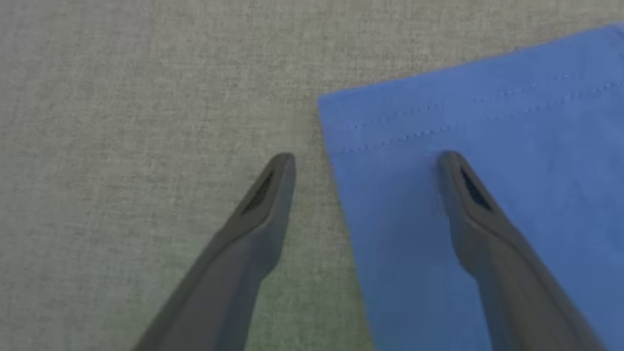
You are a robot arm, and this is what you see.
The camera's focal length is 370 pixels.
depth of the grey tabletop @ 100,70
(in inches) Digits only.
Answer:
5.8
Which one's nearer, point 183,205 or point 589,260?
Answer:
point 589,260
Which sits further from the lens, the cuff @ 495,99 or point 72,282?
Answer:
point 72,282
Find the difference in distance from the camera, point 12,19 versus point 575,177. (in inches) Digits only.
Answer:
2.8
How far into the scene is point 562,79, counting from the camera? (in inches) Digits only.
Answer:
4.1
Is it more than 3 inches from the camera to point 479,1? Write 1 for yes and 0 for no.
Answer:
1
